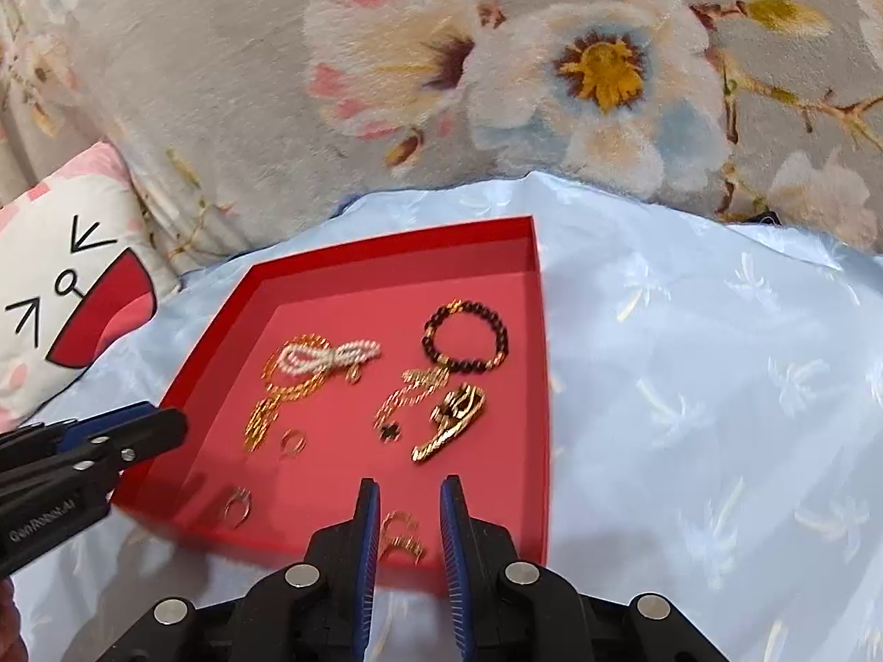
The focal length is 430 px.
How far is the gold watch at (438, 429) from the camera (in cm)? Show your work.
True span ≈ 5.4 cm
Edge pixels: (411, 458), (479, 388)
Span in the image = √((479 - 411)² + (458 - 388)²) = 98 px
Distance from the camera = focal length · true span / span in the image = 430 · 5.4 / 98 = 23.7 cm
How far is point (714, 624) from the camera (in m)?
0.128
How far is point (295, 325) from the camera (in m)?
0.356
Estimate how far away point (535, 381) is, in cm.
24.4
